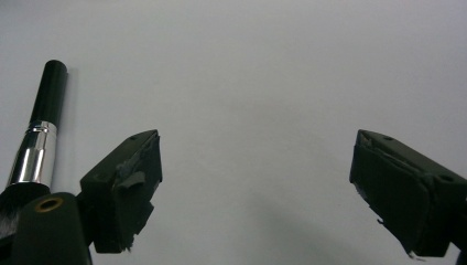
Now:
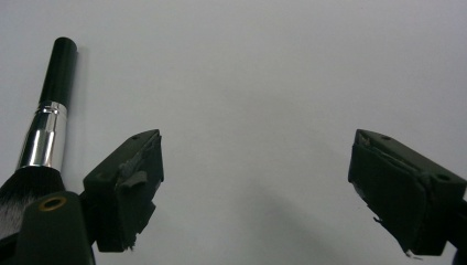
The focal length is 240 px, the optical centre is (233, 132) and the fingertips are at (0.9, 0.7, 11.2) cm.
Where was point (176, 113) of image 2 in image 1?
[167, 124]
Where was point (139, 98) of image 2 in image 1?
[128, 113]
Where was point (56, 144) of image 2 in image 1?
[45, 161]
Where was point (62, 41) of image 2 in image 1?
[52, 63]
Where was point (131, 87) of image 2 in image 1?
[120, 103]
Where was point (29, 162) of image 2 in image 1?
[18, 179]
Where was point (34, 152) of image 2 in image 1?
[24, 170]
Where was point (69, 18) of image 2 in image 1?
[60, 41]
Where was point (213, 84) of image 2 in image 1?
[203, 95]
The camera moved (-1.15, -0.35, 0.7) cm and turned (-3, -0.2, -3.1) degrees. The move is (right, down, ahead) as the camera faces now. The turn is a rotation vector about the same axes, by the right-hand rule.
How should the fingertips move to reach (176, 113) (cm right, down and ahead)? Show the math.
Same point in image 1: (167, 124)
Lens distortion: small
Without the rotation = (167, 124) rotated by (3, 0.2, 3.1) degrees = (169, 108)
Parallax in x = 169 - 176 = -7 px, too small to triangulate
Depth: about 17.6 cm
Right of the camera = (x - centre x) * depth / focal length = (176 - 233) * 17.6 / 240 = -4.2 cm
Down from the camera = (y - centre y) * depth / focal length = (113 - 132) * 17.6 / 240 = -1.4 cm
From the fingertips = (right, down, depth) - fingertips = (-4.2, -1.4, 17.6) - (0.9, 0.7, 11.2) = (-5.1, -2.1, 6.4) cm
Between the fingers? no
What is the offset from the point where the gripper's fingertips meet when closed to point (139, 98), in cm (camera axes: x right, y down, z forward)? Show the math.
Same point in image 1: (128, 113)
Lens distortion: small
Without the rotation = (128, 113) rotated by (3, 0.2, 3.1) degrees = (130, 95)
Parallax in x = 130 - 139 = -9 px, too small to triangulate
Depth: about 18.3 cm
Right of the camera = (x - centre x) * depth / focal length = (139 - 233) * 18.3 / 240 = -7.2 cm
Down from the camera = (y - centre y) * depth / focal length = (98 - 132) * 18.3 / 240 = -2.6 cm
From the fingertips = (right, down, depth) - fingertips = (-7.2, -2.6, 18.3) - (0.9, 0.7, 11.2) = (-8.1, -3.3, 7.1) cm
Between the fingers? no
